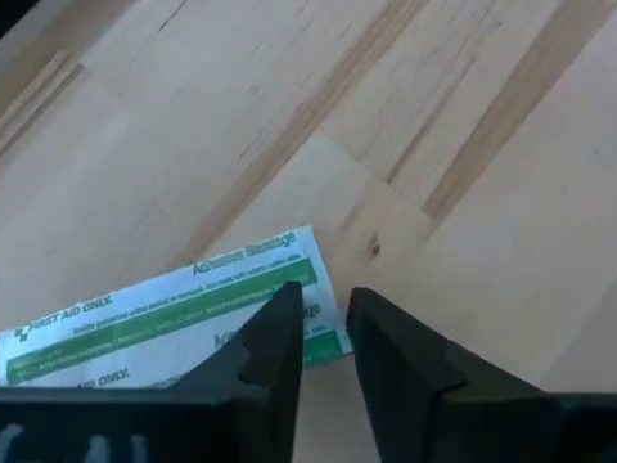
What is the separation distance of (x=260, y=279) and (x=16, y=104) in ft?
0.250

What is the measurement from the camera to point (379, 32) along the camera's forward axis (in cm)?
10.2

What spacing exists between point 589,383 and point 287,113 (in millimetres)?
89

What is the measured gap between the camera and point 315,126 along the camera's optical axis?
0.322 ft

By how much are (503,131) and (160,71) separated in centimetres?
8.3

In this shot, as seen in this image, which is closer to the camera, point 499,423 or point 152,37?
point 499,423

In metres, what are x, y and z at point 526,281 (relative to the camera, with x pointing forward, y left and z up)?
(0.092, -0.048, -0.011)

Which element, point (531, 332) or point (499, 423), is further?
point (531, 332)

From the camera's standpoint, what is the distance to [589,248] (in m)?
0.093

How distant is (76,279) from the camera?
0.093m

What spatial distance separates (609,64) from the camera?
10.0cm

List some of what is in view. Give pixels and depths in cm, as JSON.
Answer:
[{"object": "adhesive bandage strip", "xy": [166, 320], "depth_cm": 8.5}]

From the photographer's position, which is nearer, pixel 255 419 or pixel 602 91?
pixel 255 419

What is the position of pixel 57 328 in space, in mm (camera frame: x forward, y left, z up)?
(87, 54, -21)

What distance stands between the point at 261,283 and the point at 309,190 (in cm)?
2.4

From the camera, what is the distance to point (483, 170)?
0.315 feet

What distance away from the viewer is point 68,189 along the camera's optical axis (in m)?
0.097

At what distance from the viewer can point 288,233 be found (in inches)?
3.66
